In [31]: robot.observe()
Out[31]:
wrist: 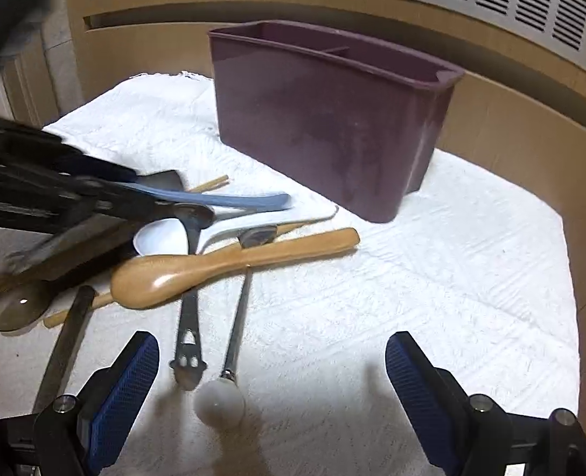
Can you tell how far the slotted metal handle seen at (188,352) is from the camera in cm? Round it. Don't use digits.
fifteen centimetres
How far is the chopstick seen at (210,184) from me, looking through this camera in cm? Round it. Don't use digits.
twenty-four centimetres
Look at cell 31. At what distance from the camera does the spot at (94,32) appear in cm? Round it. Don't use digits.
forty-two centimetres
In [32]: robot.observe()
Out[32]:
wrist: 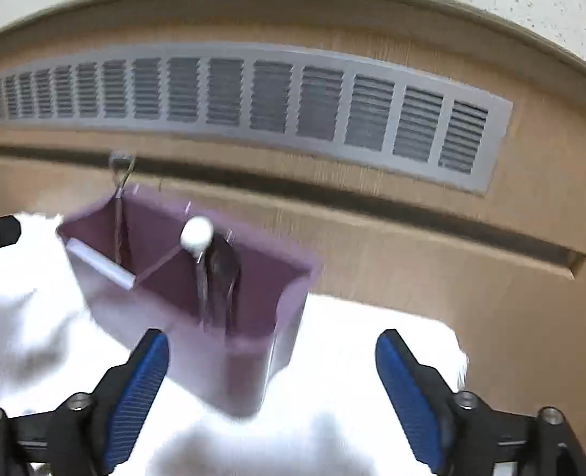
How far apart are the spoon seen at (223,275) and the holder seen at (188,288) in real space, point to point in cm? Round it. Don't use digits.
three centimetres
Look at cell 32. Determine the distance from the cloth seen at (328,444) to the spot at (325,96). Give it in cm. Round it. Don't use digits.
twenty-five centimetres
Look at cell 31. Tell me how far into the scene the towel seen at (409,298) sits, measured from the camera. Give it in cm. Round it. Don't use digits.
eighteen centimetres
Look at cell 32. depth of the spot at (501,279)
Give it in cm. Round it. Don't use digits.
twenty-seven centimetres
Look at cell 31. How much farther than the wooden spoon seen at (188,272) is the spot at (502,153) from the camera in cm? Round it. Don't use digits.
ten centimetres
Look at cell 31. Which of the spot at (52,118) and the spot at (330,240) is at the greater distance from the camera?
the spot at (52,118)
